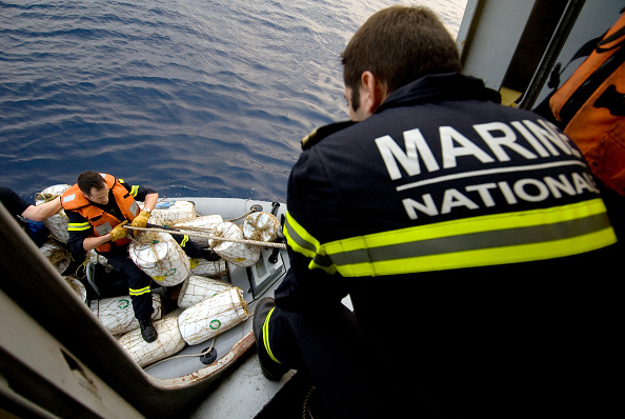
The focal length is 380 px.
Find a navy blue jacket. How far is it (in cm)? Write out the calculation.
Pixel: (452, 266)
Edge pixels: (295, 168), (610, 304)
Size in the image = sqrt((610 - 295)^2 + (304 - 168)^2) = 343 px
Real size ≈ 53.5 cm
Depth = focal length * real size / size in the image = 380 * 53.5 / 343 = 59.3 cm
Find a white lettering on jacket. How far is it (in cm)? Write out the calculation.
Pixel: (465, 147)
Edge pixels: (381, 154), (566, 137)
Size in the image = sqrt((566 - 381)^2 + (154 - 137)^2) = 186 px
Real size ≈ 28.8 cm
Depth = focal length * real size / size in the image = 380 * 28.8 / 186 = 58.8 cm
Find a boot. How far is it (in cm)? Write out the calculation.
Pixel: (260, 343)
Edge pixels: (259, 301), (273, 380)
Size in the image = sqrt((273 - 259)^2 + (380 - 301)^2) = 80 px
Real size ≈ 25.3 cm
Depth = focal length * real size / size in the image = 380 * 25.3 / 80 = 120.2 cm
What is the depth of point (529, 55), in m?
1.618
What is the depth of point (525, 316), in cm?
57.4
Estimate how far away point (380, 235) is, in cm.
59.4
